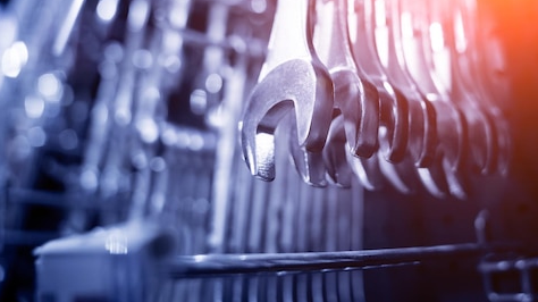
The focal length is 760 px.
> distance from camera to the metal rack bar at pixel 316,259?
35.1 cm
